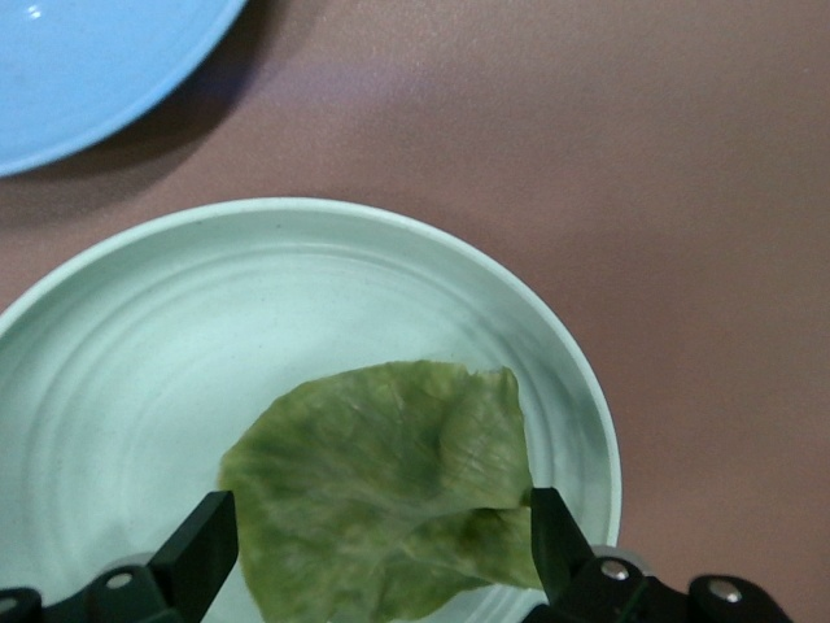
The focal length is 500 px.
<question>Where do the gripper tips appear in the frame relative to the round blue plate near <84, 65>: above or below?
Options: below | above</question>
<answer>below</answer>
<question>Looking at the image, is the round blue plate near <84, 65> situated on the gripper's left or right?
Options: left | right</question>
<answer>left</answer>
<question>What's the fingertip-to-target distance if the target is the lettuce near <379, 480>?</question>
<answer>0.6 inches.</answer>
